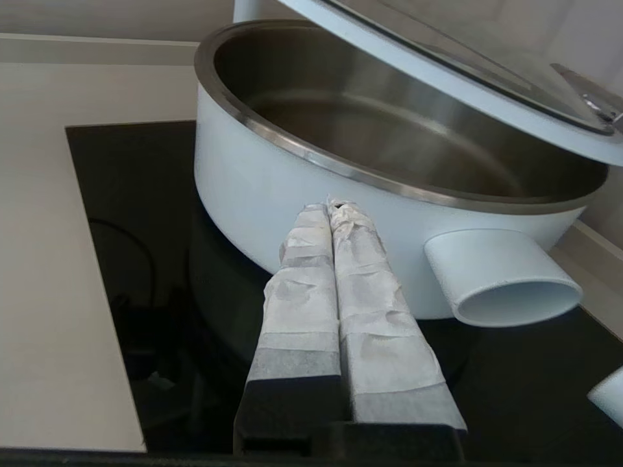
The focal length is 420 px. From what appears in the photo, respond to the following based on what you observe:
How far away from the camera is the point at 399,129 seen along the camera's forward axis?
471mm

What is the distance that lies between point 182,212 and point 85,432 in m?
0.179

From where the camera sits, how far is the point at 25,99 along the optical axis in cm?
42.0

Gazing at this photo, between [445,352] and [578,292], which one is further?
[445,352]

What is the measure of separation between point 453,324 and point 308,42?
321mm

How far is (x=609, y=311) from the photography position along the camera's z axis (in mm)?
368

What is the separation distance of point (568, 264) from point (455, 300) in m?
0.268

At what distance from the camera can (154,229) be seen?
315 millimetres

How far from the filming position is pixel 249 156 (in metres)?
0.255

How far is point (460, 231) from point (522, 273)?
0.127ft

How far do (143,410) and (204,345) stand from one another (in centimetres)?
5.0

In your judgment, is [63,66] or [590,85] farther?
[63,66]

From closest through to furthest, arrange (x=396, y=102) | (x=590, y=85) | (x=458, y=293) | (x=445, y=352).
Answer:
1. (x=458, y=293)
2. (x=445, y=352)
3. (x=590, y=85)
4. (x=396, y=102)

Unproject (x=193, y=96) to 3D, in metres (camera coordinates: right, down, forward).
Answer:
(-0.144, -0.165, 0.500)

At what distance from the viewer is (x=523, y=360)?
291 mm

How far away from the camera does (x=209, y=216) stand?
12.82 inches

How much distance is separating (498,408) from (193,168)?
12.12 inches

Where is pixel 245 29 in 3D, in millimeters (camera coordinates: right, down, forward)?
(-61, -189, 384)

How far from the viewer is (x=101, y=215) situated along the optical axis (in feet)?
1.034

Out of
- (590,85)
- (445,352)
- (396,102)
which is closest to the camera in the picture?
(445,352)

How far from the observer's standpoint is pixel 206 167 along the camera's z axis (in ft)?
1.020

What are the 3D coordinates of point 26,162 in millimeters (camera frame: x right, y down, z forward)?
(-242, -61, 344)

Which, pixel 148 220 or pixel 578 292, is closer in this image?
pixel 578 292
